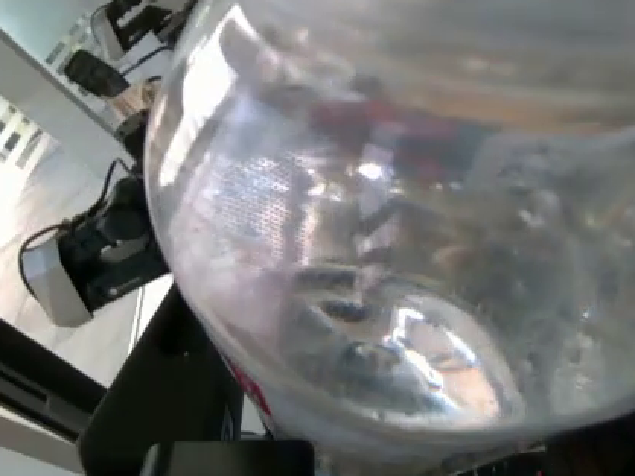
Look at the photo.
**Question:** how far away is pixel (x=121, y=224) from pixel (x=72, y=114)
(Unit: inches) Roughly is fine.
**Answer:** I get 86 inches.

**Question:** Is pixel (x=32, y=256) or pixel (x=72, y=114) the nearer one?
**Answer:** Looks like pixel (x=32, y=256).

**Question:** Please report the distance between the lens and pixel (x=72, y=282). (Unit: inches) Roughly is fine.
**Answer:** Pixel (x=72, y=282) sits about 26 inches away.

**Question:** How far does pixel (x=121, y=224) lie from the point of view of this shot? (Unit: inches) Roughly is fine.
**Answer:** Pixel (x=121, y=224) sits about 25 inches away.

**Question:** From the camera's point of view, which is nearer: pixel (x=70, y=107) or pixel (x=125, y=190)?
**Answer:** Pretty sure it's pixel (x=125, y=190).

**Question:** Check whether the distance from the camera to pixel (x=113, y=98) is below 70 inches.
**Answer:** No

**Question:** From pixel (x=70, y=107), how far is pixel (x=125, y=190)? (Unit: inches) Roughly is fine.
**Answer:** It comes to 86 inches.

